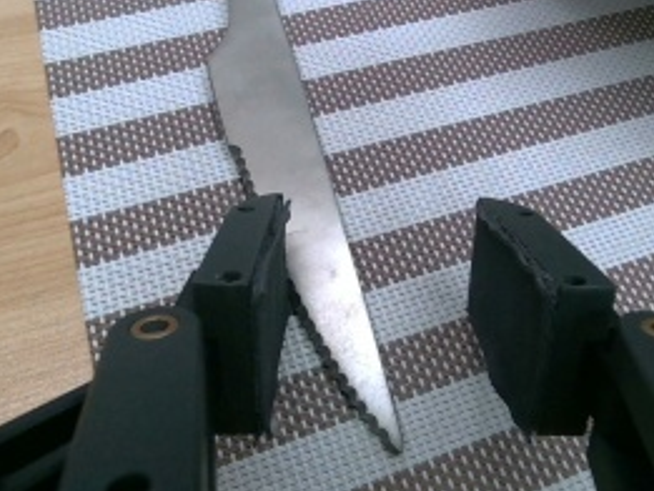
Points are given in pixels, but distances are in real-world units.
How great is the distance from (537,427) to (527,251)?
25mm

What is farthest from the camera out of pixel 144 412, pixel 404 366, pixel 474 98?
pixel 474 98

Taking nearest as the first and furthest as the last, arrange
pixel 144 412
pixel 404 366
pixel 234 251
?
pixel 144 412
pixel 234 251
pixel 404 366

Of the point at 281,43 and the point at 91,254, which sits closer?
the point at 91,254

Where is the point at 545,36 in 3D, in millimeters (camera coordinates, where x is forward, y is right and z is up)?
(144, 59, 56)

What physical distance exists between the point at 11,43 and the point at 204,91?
5.1 centimetres

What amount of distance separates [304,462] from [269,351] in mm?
27

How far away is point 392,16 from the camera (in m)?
0.14

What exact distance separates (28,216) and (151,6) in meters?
0.07

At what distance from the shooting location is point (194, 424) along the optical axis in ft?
0.18

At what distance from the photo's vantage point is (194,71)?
0.442 feet

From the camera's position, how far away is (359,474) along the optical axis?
0.10m

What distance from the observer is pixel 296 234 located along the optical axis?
0.12 metres

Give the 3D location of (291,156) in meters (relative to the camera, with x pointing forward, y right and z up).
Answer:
(0.124, -0.008, 0.020)

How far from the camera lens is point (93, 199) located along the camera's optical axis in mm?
119

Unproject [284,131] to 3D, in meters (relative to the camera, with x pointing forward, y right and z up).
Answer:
(0.127, -0.010, 0.026)

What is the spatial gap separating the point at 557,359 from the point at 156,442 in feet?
0.17

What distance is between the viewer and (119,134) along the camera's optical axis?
0.413 feet

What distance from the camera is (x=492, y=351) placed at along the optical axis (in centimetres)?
9.2

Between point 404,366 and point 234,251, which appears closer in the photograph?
point 234,251

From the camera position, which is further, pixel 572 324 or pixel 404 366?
pixel 404 366

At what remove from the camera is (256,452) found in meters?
0.10

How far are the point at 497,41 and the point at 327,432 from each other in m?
0.11
